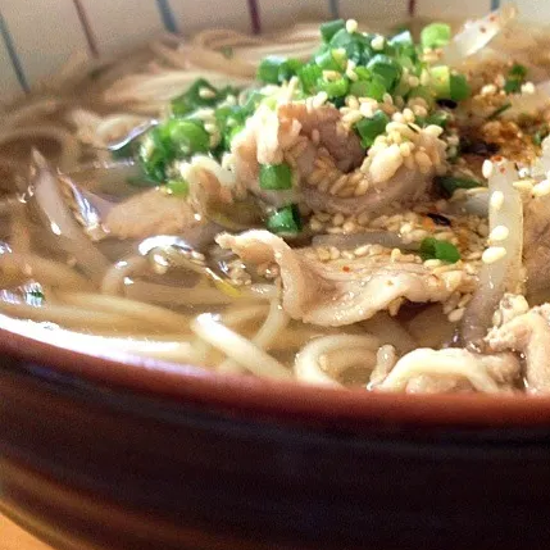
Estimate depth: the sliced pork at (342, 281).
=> 23 centimetres.
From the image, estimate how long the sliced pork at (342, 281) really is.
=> 5 centimetres.
